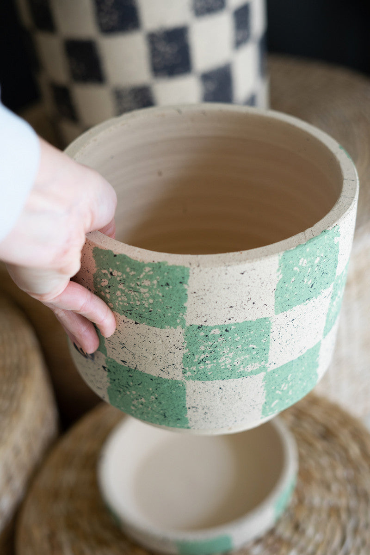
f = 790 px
**Question:** Quick check: the green checkered planter at column 220, row 322 wider than 10 centimetres? (Y/N)
**Answer:** Y.

**Question:** distance the planter rim at column 236, row 255 and the green checkered planter at column 220, row 322
**Answer:** 4.0 centimetres.

**Question:** What is the maximum extent of the planter rim at column 236, row 255?
**Answer:** 17.5 centimetres.

**Question:** camera to the planter rim at column 236, row 255 distance pls
**Answer:** 43.5 centimetres.

